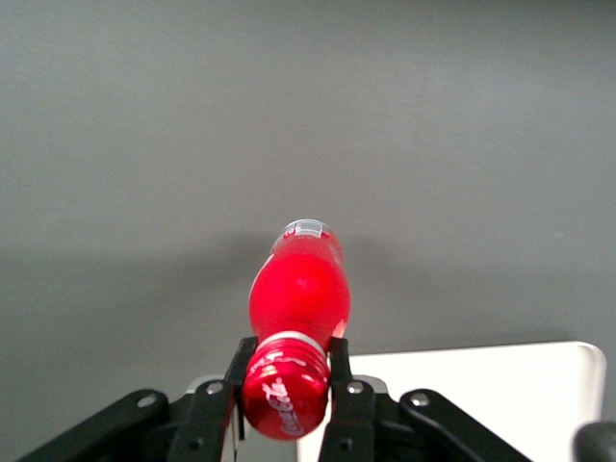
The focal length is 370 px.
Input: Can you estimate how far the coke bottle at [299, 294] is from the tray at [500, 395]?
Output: 0.418 m
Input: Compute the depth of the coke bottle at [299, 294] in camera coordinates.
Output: 0.164 m
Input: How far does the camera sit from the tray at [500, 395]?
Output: 0.457 m
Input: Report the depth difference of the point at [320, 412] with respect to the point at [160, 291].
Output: -0.282 m
